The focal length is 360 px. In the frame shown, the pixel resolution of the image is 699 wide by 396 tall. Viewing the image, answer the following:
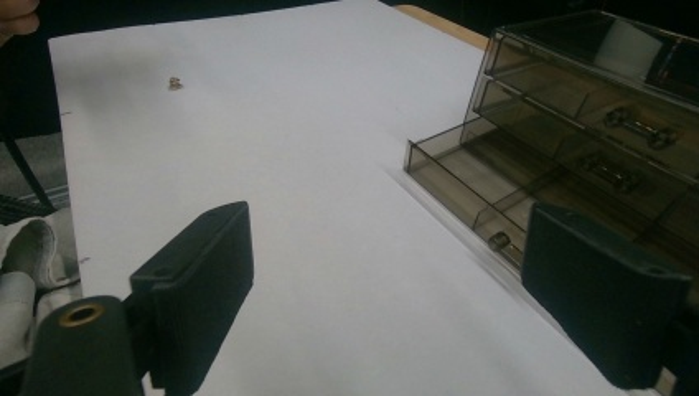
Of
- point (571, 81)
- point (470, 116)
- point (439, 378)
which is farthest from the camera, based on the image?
point (470, 116)

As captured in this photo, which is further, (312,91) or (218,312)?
(312,91)

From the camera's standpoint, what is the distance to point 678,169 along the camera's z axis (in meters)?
0.195

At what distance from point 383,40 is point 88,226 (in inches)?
17.03

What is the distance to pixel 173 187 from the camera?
10.63 inches

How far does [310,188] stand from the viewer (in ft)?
0.906

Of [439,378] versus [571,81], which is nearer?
[439,378]

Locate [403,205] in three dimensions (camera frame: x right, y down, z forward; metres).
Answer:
(0.041, 0.005, 0.267)

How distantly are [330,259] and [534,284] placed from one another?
151mm

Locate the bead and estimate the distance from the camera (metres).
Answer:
[175,81], 0.381 metres

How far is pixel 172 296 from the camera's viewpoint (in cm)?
6.1

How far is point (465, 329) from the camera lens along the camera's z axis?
19.8 cm

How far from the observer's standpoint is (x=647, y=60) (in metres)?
0.274

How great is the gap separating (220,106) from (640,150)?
0.341 metres

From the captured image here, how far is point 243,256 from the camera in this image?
88 millimetres

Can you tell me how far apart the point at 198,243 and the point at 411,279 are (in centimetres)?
16.7

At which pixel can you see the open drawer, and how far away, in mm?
[510,198], 274 mm

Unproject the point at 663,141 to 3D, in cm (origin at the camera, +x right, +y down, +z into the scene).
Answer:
(17.3, -3.2, 19.5)

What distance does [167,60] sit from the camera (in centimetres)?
43.4
